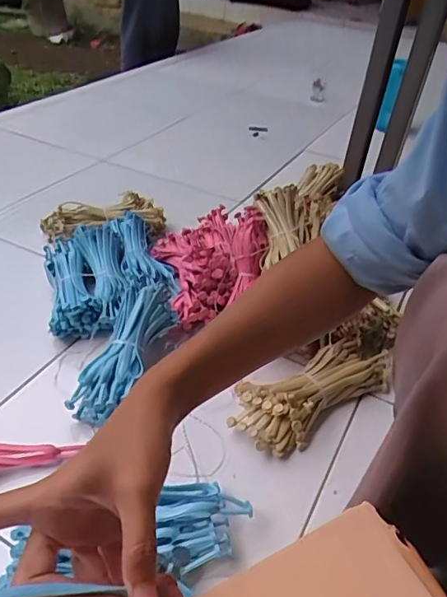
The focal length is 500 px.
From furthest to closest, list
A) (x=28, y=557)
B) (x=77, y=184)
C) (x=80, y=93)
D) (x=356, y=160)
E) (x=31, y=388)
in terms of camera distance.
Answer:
(x=80, y=93) → (x=77, y=184) → (x=356, y=160) → (x=31, y=388) → (x=28, y=557)

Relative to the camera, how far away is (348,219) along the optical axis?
0.356 metres

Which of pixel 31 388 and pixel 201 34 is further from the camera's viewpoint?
pixel 201 34

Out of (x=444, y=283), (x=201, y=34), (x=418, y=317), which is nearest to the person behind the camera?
(x=444, y=283)

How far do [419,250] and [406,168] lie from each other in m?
0.057

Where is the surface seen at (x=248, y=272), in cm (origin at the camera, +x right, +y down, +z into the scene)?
(3.6, -3.9, 72.7)

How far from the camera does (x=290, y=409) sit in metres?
0.602

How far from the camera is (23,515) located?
0.794ft

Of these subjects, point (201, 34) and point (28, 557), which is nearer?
point (28, 557)

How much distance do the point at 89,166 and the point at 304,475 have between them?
0.857 m

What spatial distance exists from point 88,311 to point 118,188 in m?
0.692

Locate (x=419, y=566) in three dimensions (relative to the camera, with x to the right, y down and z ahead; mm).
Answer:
(107, 146, 273)

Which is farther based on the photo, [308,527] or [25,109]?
[25,109]

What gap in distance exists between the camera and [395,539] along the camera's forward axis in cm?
28.1

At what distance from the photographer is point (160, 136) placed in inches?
58.13

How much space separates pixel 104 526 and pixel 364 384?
0.476m

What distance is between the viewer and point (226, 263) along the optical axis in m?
0.720

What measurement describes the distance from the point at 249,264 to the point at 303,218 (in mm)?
101

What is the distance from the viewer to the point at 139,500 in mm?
246

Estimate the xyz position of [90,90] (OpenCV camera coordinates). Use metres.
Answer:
(-0.416, -0.654, 1.552)

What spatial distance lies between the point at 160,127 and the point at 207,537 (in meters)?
1.321

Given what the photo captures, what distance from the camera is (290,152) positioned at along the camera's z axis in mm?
2286

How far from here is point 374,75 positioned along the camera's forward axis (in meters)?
0.839
